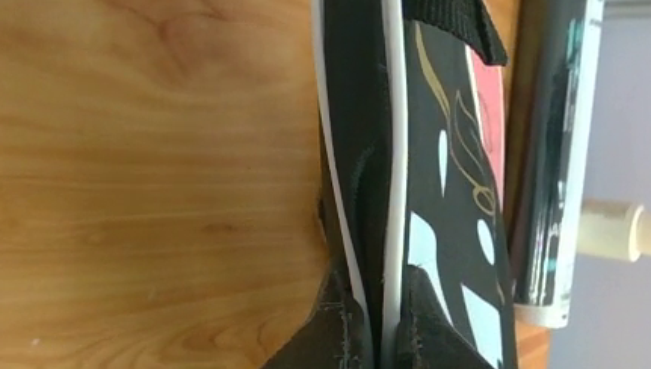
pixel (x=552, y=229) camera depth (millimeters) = 682
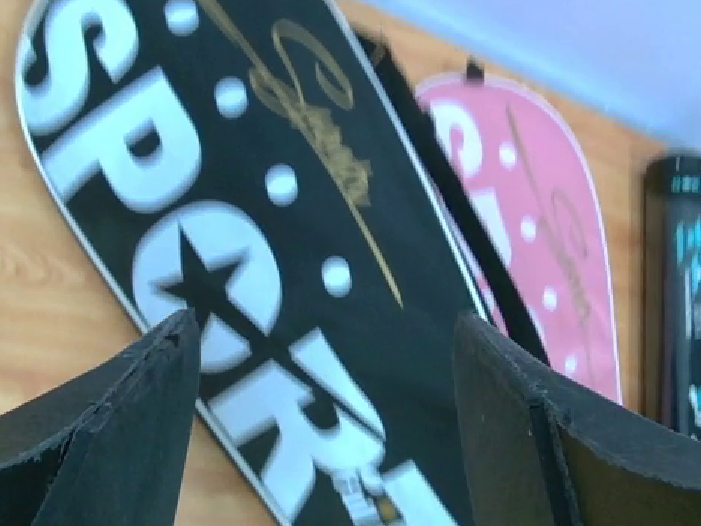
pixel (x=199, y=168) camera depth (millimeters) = 405
